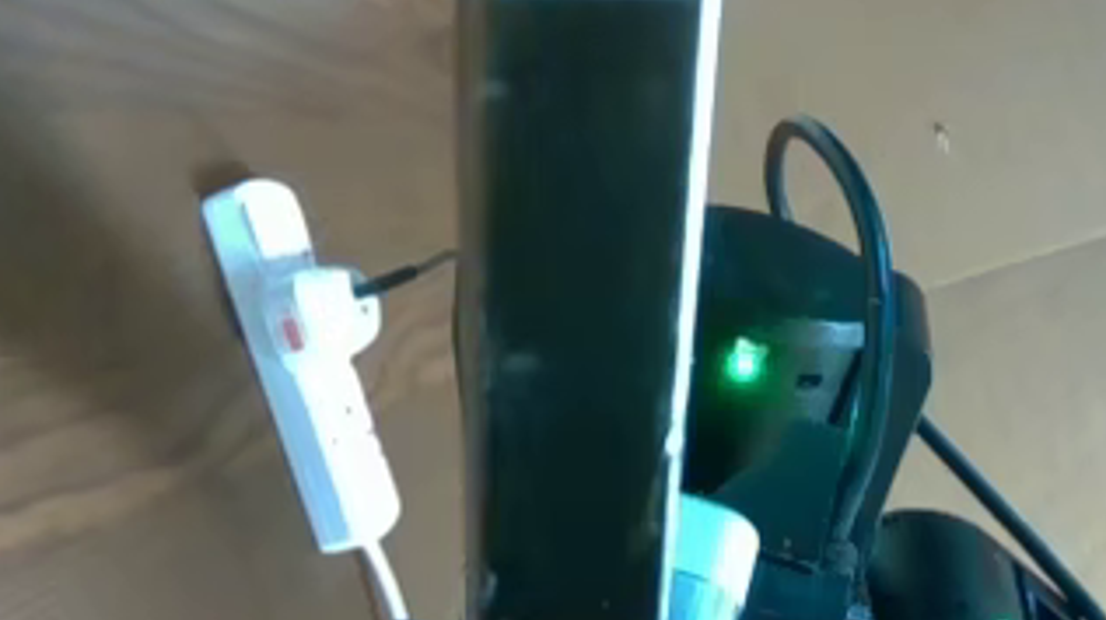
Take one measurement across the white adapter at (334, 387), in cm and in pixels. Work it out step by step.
Actual size ≈ 20.4 cm
Edges: (260, 181), (386, 530)
Size in pixels = √((386 − 260)² + (530 − 181)²) = 371 px
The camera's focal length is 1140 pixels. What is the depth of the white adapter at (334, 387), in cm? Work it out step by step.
Distance = focal length × actual size ÷ size in pixels = 1140 × 20.4 ÷ 371 = 62.7 cm
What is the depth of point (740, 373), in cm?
24.0
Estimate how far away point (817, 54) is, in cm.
92.8
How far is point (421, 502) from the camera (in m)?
0.728
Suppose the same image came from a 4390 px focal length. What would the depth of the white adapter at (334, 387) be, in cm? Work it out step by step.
Distance = focal length × actual size ÷ size in pixels = 4390 × 20.4 ÷ 371 = 241.4 cm
